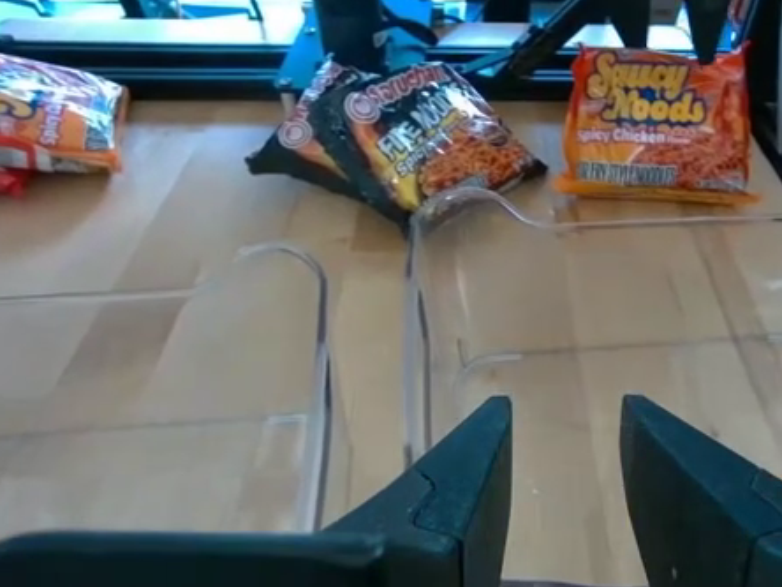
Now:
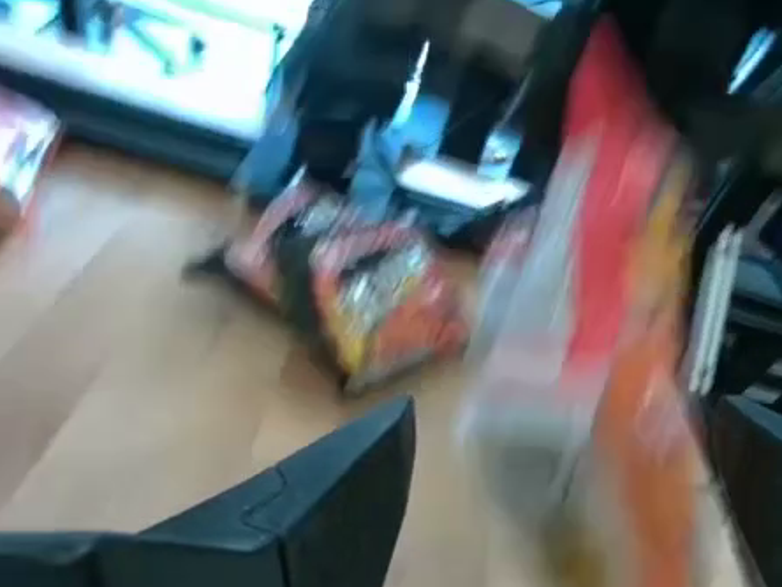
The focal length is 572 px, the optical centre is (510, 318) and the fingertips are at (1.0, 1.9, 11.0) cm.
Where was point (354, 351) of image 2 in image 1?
[409, 188]
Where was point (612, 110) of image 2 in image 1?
out of view
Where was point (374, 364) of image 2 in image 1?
[431, 194]
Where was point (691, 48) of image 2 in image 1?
out of view
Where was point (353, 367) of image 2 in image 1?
[412, 203]
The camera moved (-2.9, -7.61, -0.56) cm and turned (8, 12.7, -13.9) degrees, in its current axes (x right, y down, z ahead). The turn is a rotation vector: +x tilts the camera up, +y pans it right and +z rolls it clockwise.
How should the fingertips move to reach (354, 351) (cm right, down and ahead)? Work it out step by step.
Match in image 1: (409, 188)
Lens distortion: small
Corrected for the turn = (409, 188) rotated by (-8, -12.7, 13.9) degrees = (303, 228)
Parallax in y = 228 - 351 = -123 px
Pixels from centre = 228 - 318 = -90 px
Depth = (focal length * move down - pixels from centre * move ahead) / parallax = (572 * (-7.61) - (-90) * (-0.56)) / (-123) = (-4352.92 - 50.4) / (-123) = -4403.32 / (-123) = 35.8 cm
Right of the camera = (x - centre x) * depth / focal length = (354 - 510) * 35.8 / 572 = -9.8 cm
Down from the camera = (y - centre y) * depth / focal length = (351 - 318) * 35.8 / 572 = 2.1 cm
Offset = (right, down, depth) - fingertips = (-9.8, 2.1, 35.8) - (1.0, 1.9, 11.0) = (-10.8, 0.2, 24.8) cm
Between the fingers? no
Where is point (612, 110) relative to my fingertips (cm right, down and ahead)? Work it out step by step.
Match in image 1: out of view, so can't triangulate
Depth ~ 15.8 cm
Right of the camera = (x - centre x) * depth / focal length = (612 - 510) * 15.8 / 572 = 2.8 cm
Down from the camera = (y - centre y) * depth / focal length = (110 - 318) * 15.8 / 572 = -5.7 cm
Offset = (right, down, depth) - fingertips = (2.8, -5.7, 15.8) - (1.0, 1.9, 11.0) = (1.8, -7.6, 4.8) cm
Between the fingers? no
